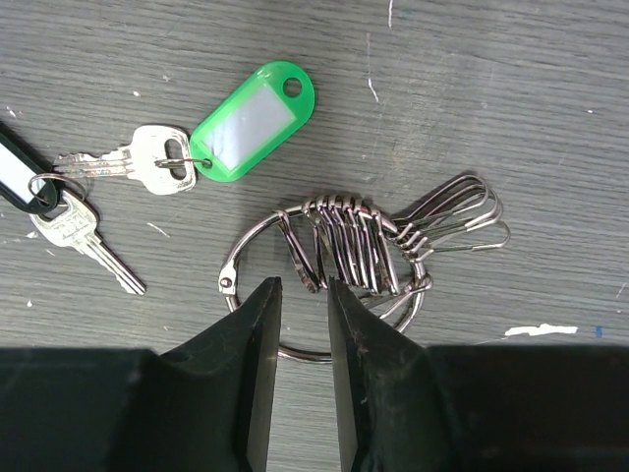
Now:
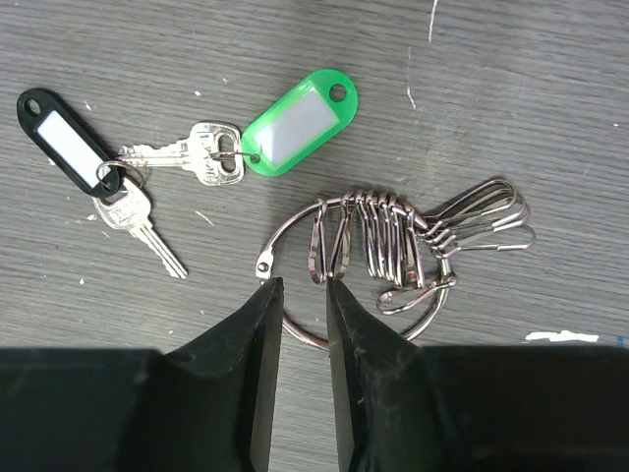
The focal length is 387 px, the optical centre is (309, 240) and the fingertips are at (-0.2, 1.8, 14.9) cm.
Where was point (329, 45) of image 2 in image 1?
[279, 34]
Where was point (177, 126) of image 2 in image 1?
[117, 131]
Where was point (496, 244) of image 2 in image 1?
[471, 243]
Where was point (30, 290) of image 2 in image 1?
out of view
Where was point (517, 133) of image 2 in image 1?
[488, 123]
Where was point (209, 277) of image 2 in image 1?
[169, 292]
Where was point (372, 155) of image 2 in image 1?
[335, 154]
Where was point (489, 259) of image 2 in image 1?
[465, 256]
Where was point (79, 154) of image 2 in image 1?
[9, 168]
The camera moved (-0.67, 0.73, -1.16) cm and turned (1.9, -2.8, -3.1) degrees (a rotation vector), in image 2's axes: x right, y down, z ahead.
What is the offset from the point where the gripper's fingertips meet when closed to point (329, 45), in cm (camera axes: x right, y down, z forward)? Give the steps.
Same point in image 1: (279, 34)
Lens distortion: small
With the camera's turn undone = (279, 34) rotated by (-1.9, 2.8, 3.1) degrees = (309, 50)
Disparity in x = 309 - 329 = -20 px
Pixels from centre = 309 - 309 = 0 px
Depth = (focal length * move right - pixels from centre * move ahead) / disparity = (387 * (-0.67) - 0 * (-1.16)) / (-20) = (-259.29 - 0) / (-20) = -259.29 / (-20) = 13.0 cm
Right of the camera = (x - centre x) * depth / focal length = (329 - 309) * 13.0 / 387 = 0.7 cm
Down from the camera = (y - centre y) * depth / focal length = (45 - 240) * 13.0 / 387 = -6.6 cm
From the fingertips = (right, down, depth) - fingertips = (0.7, -6.6, 13.0) - (-0.2, 1.8, 14.9) = (0.9, -8.4, -1.9) cm
Between the fingers? no
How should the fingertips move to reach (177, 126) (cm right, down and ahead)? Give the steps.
Same point in image 1: (117, 131)
Lens distortion: small
With the camera's turn undone = (117, 131) rotated by (-1.9, 2.8, 3.1) degrees = (147, 138)
Disparity in x = 147 - 177 = -30 px
Pixels from centre = 147 - 309 = -162 px
Depth = (focal length * move right - pixels from centre * move ahead) / disparity = (387 * (-0.67) - (-162) * (-1.16)) / (-30) = (-259.29 - 187.92) / (-30) = -447.21 / (-30) = 14.9 cm
Right of the camera = (x - centre x) * depth / focal length = (177 - 309) * 14.9 / 387 = -5.1 cm
Down from the camera = (y - centre y) * depth / focal length = (126 - 240) * 14.9 / 387 = -4.4 cm
From the fingertips = (right, down, depth) - fingertips = (-5.1, -4.4, 14.9) - (-0.2, 1.8, 14.9) = (-4.9, -6.2, 0.0) cm
Between the fingers? no
